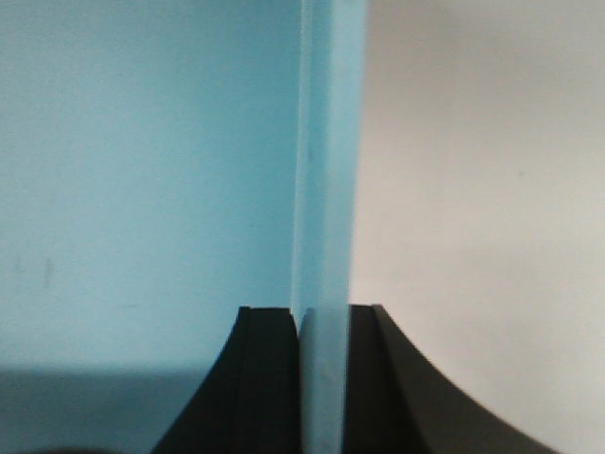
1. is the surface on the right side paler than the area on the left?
Yes, the right side is a paler, whitish surface.
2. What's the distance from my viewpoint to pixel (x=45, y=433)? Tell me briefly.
About 8.0 in.
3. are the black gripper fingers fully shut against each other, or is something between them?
They aren't fully shut; a light blue edge sits between them.
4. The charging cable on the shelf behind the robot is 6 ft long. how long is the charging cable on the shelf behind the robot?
The charging cable is 6 ft long.
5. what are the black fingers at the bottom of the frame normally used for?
They're used for gripping and holding objects.
